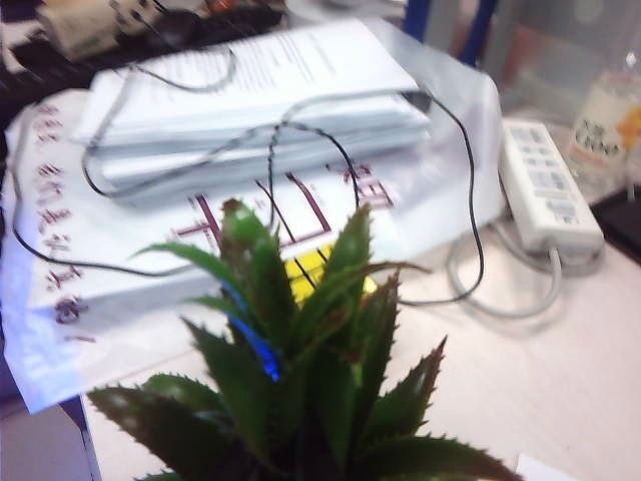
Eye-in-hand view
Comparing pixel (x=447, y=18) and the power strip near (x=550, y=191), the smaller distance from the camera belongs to the power strip near (x=550, y=191).
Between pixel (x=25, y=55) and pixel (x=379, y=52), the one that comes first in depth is pixel (x=379, y=52).
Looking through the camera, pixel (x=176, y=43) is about 59.5 cm away.
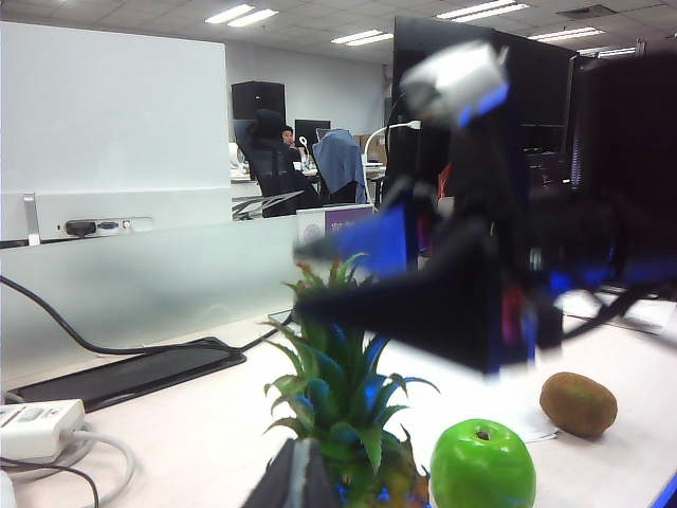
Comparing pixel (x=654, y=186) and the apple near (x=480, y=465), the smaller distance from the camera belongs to pixel (x=654, y=186).
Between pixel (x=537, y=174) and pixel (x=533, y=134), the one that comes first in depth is pixel (x=537, y=174).
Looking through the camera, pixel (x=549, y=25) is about 537.6 cm away.
